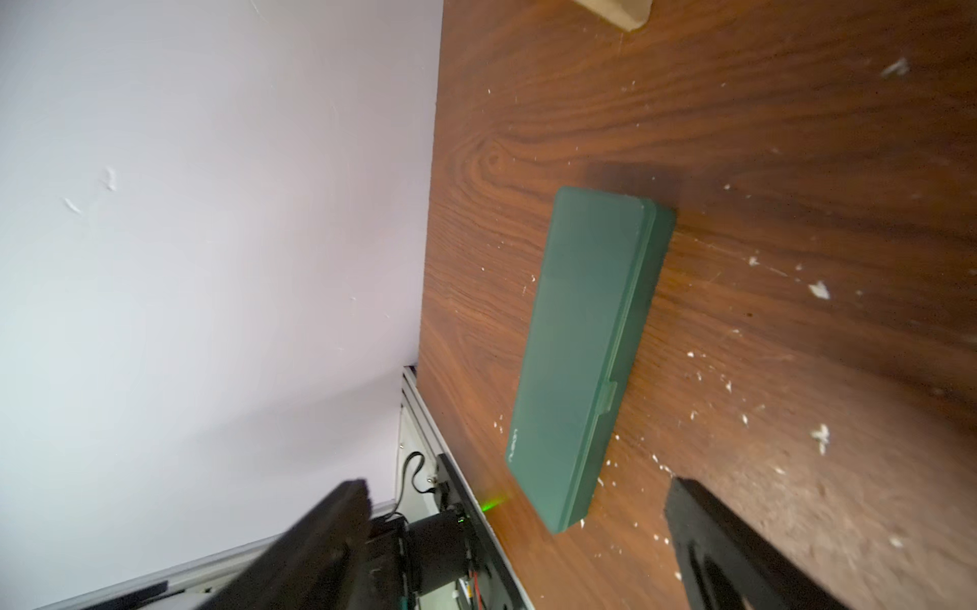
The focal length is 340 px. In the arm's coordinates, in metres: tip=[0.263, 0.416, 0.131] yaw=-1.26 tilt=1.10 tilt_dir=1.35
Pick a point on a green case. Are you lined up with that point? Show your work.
Green case: pixel (608, 236)
Going straight down, the gripper lands at: (726, 432)
Gap right in the picture ≈ -0.041 m
Gap up in the picture ≈ 0.086 m
Picture right, in the arm's axes = (cos(yaw), sin(yaw)) = (cos(-1.26), sin(-1.26)) = (0.306, -0.952)
Picture up, in the arm's axes = (-sin(yaw), cos(yaw)) = (0.952, 0.306)
Move = gap right × picture right + gap up × picture up = -0.041 × (0.306, -0.952) + 0.086 × (0.952, 0.306) = (0.069, 0.065) m
New position = tip + move = (0.263, 0.416) + (0.069, 0.065) = (0.332, 0.481) m
Distance to move = √(0.069² + 0.065²) = 0.095 m
Lined up (within 0.02 m)? 0.095 ≥ 0.02, so no
